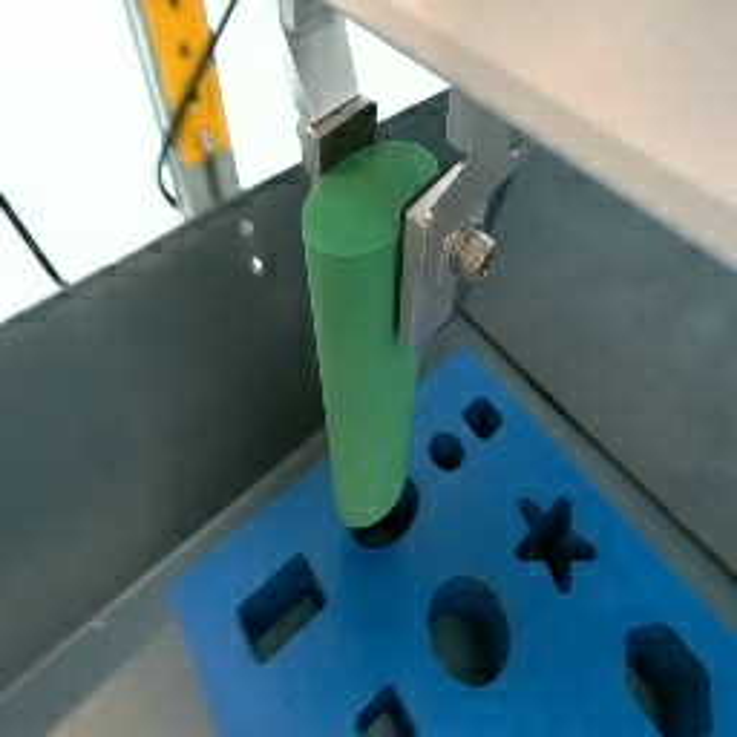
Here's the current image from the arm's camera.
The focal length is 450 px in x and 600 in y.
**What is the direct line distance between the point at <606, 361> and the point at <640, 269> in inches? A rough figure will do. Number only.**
2

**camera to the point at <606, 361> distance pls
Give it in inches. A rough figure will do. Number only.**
13

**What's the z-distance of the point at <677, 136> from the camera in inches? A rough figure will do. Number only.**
2

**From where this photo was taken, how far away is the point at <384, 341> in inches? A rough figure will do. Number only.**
6

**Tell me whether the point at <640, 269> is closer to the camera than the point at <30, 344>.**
no

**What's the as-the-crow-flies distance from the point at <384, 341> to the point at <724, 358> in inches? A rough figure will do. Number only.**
11

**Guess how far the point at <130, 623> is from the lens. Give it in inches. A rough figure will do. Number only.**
11

